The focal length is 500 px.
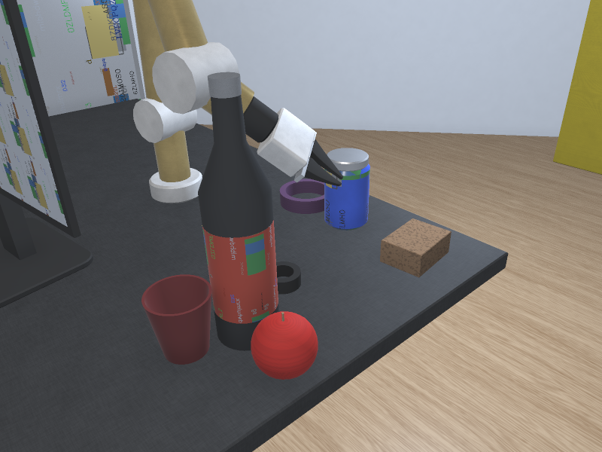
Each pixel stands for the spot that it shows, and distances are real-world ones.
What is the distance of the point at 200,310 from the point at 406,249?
11.96 inches

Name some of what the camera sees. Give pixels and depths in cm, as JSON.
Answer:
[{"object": "jar", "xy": [352, 190], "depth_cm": 77.1}, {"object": "bottle", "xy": [237, 221], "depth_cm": 49.1}, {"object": "cup", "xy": [184, 328], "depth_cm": 52.3}]

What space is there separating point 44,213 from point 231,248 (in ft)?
0.764

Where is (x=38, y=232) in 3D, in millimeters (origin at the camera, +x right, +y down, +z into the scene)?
(-426, 10, 811)

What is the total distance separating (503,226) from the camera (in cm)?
205.2

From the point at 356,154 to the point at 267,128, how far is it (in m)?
0.180

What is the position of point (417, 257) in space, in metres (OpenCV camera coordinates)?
(0.158, 0.042, 0.678)

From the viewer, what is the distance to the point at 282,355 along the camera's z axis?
49.6cm

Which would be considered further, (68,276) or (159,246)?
(159,246)

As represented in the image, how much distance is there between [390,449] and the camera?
3.787 ft

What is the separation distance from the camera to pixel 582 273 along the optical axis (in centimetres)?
174.5

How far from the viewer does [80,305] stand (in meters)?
0.655

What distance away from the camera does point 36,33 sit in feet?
4.408

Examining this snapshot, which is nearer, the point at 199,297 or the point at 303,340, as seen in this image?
the point at 303,340

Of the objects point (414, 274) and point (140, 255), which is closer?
point (414, 274)

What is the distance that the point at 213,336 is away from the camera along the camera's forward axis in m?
0.595

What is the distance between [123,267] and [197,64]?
0.318 meters

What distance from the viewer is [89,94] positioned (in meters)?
1.488
